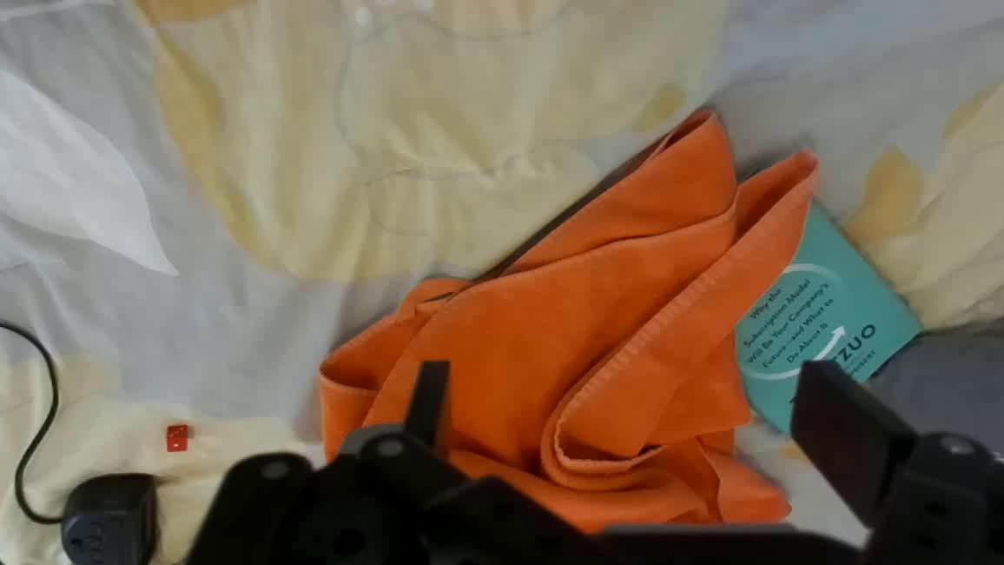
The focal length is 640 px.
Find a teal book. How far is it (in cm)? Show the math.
Pixel: (824, 322)
Edge pixels: (742, 380), (869, 266)
Apparent size = √((869 - 742)² + (380 - 266)²) = 171 px
Physical size ≈ 14.5 cm
Depth = focal length · physical size / apparent size = 640 · 14.5 / 171 = 54.3 cm
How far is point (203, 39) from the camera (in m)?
0.415
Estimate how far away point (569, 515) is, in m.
0.529
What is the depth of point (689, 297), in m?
0.494
